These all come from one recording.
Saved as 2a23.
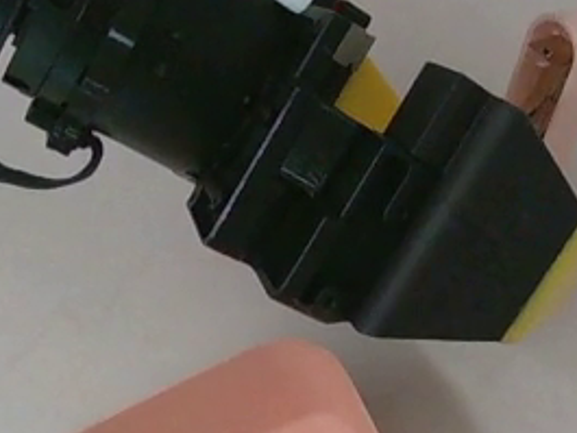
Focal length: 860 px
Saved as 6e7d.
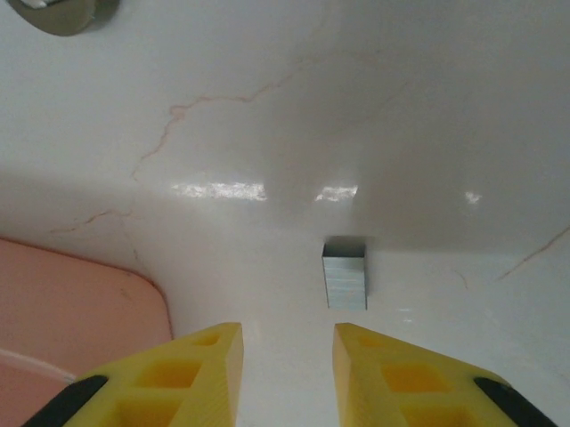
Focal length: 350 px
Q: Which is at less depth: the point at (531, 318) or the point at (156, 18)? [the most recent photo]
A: The point at (156, 18).
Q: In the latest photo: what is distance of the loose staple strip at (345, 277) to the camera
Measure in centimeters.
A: Roughly 10.9 cm.
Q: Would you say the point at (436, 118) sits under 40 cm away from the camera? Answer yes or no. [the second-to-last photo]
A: Yes.
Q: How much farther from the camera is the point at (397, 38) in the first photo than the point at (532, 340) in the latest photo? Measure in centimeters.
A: 25.3 cm.
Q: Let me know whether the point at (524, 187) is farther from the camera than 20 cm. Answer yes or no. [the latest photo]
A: No.
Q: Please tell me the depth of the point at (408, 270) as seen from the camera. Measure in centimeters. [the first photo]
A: Roughly 18.5 cm.
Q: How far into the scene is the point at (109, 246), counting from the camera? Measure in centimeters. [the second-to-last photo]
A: Roughly 34.3 cm.
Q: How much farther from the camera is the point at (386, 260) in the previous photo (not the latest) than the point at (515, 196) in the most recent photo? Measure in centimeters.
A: 10.6 cm.
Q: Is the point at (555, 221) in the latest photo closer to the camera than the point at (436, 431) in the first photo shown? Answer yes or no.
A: Yes.
